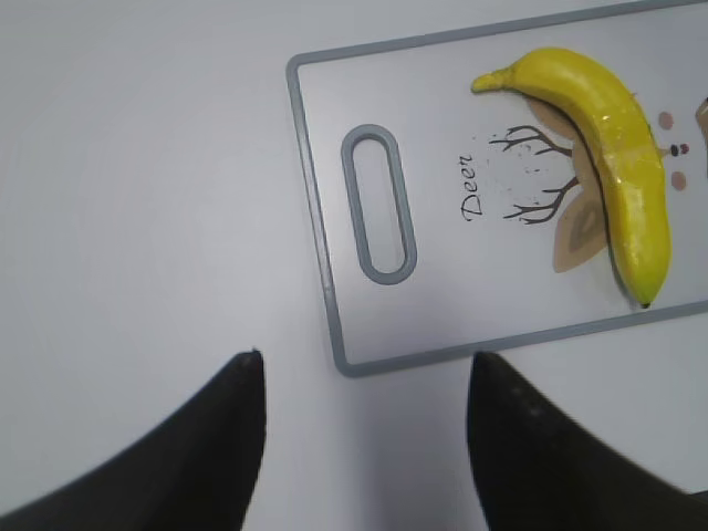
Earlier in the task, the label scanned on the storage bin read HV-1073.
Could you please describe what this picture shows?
A yellow banana lies across a white, grey-edged board printed with a deer design, on a pale surface with two dark gripper fingers in the foreground.

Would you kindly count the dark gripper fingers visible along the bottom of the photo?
There are two dark gripper fingers visible.

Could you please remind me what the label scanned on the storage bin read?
The label on the storage bin read HV-1073.

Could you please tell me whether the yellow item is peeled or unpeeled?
It is unpeeled.

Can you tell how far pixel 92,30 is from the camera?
39 cm

